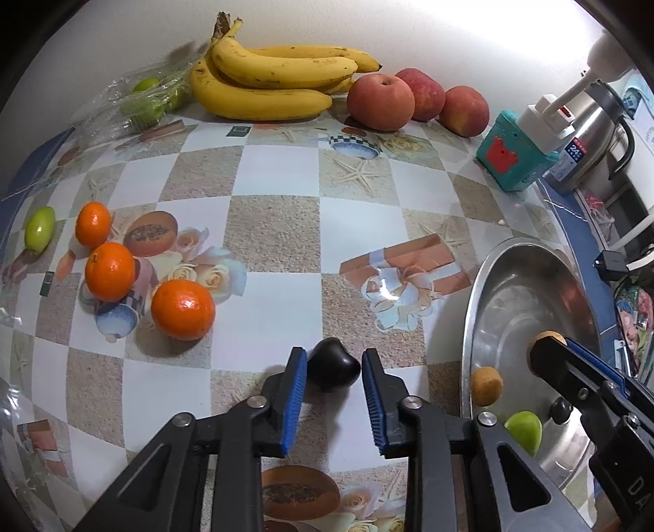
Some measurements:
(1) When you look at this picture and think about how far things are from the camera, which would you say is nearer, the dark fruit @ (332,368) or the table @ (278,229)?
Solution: The dark fruit
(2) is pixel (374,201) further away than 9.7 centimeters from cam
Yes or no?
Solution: Yes
